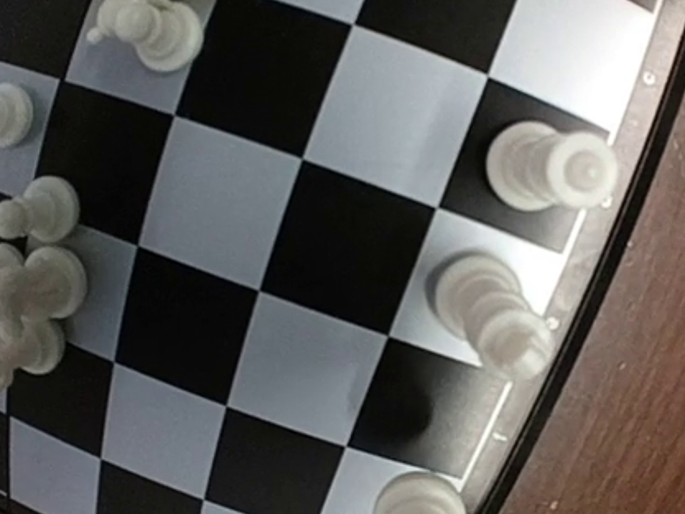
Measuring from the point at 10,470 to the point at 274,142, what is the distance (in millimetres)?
129

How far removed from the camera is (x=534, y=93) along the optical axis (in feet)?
0.375

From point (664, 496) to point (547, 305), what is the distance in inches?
3.72

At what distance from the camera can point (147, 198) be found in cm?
12.5

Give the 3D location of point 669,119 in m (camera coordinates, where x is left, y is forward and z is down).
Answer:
(-0.077, 0.113, -0.034)

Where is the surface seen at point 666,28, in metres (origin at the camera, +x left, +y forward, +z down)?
(-0.075, 0.108, -0.056)

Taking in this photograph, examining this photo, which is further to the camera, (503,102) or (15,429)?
(15,429)

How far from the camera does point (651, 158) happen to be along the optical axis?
116mm

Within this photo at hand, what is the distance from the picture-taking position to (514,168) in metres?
0.108

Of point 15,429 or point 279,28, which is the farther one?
point 15,429

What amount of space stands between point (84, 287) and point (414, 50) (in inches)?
3.76

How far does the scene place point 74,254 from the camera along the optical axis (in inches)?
5.07

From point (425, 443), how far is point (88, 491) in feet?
0.328

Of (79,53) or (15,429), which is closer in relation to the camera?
(79,53)

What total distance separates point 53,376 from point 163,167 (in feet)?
0.216

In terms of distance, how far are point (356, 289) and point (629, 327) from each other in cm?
8.0

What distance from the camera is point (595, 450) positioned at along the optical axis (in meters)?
0.149

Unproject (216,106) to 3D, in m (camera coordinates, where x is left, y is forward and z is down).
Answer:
(0.029, 0.120, -0.033)

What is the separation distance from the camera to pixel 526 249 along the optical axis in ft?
0.397

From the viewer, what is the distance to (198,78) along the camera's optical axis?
0.389 feet

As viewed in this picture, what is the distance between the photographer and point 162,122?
0.396ft
